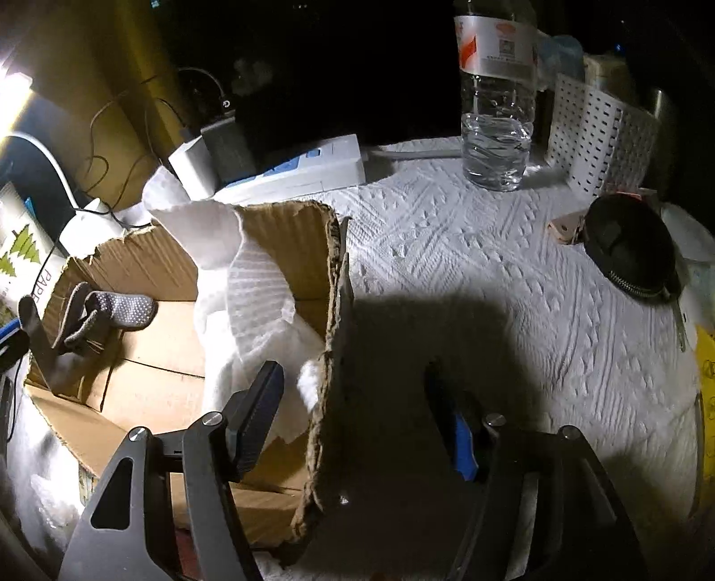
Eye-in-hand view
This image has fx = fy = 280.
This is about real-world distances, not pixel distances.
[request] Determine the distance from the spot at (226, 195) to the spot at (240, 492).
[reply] 10 inches
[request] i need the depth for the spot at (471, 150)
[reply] 8 inches
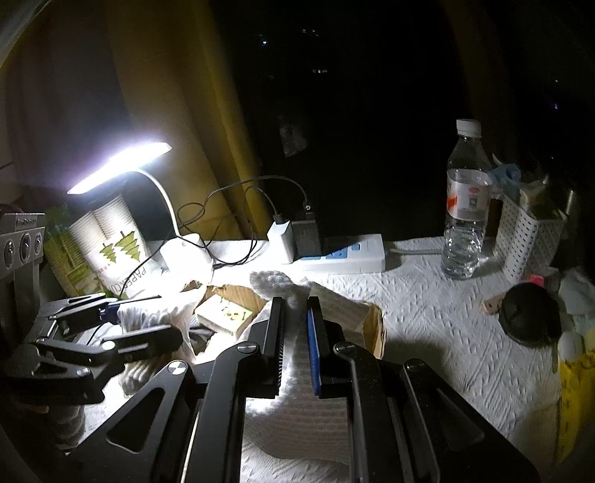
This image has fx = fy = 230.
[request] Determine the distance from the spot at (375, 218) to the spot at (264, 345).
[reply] 22 inches
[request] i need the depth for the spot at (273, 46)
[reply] 15 inches
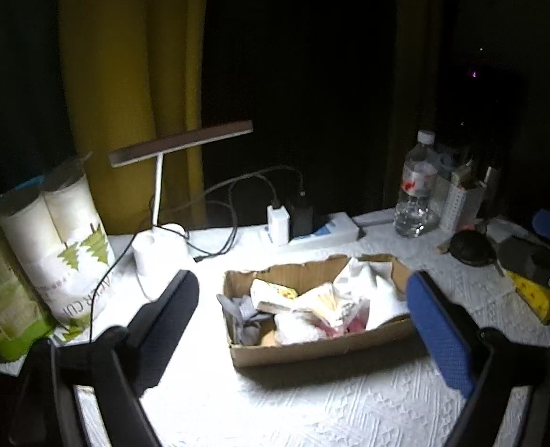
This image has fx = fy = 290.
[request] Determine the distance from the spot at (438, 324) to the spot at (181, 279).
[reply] 4 inches
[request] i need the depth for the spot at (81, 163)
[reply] 13 inches
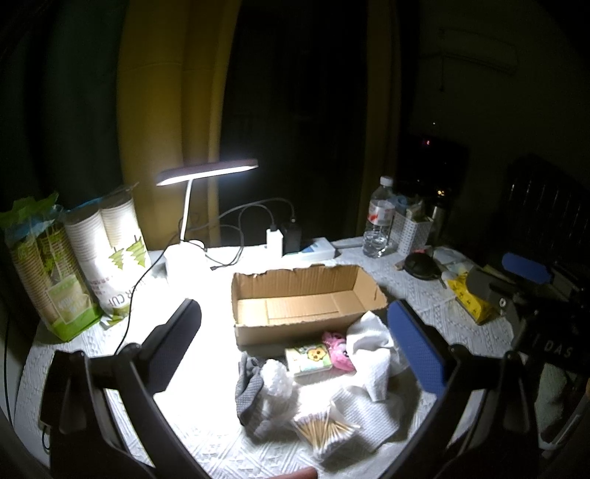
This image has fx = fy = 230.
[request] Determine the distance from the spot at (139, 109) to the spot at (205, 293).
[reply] 17 inches
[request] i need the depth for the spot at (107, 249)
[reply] 11 inches
